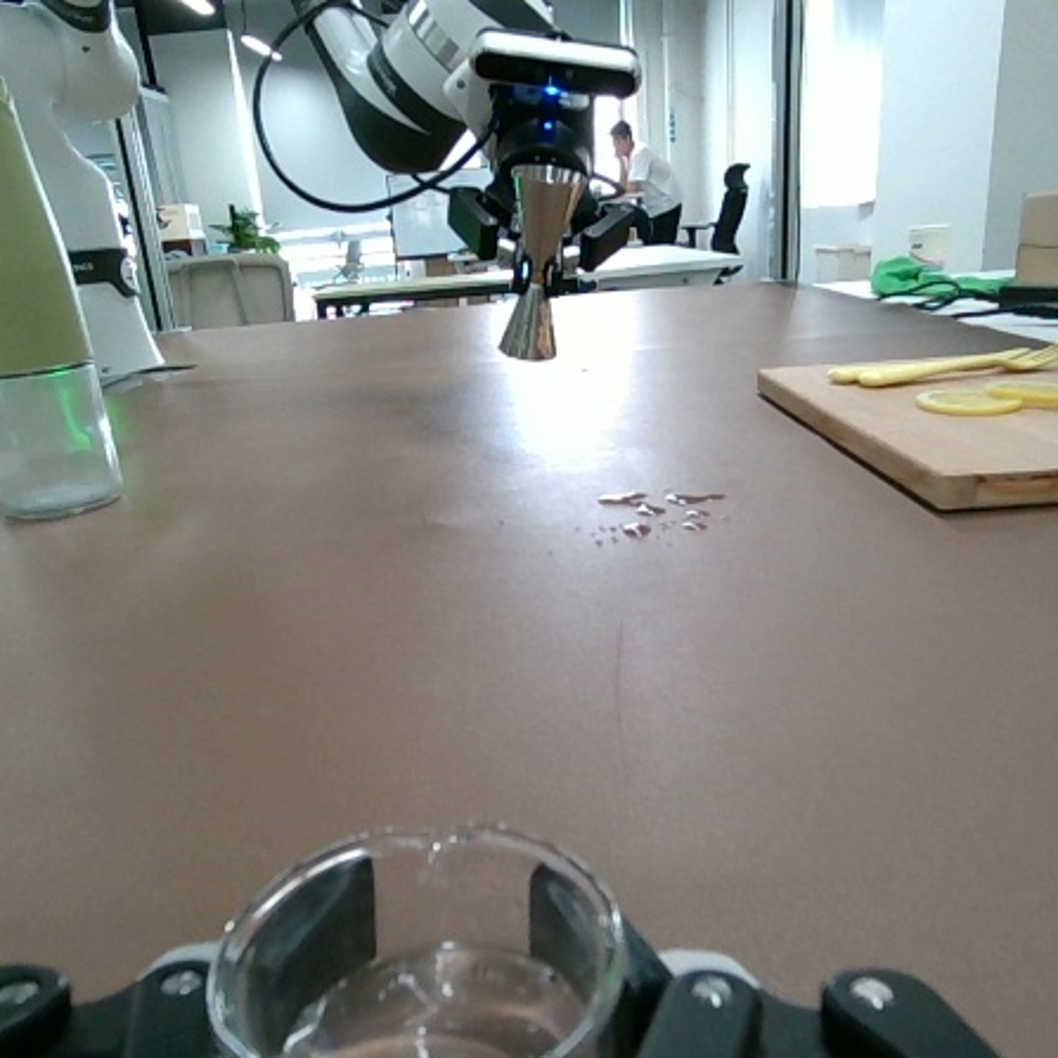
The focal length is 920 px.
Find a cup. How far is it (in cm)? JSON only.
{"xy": [417, 962], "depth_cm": 14.1}
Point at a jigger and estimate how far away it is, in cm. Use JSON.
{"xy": [538, 259], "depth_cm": 59.2}
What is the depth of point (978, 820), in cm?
21.3
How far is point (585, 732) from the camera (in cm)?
26.3
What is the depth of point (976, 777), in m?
0.228
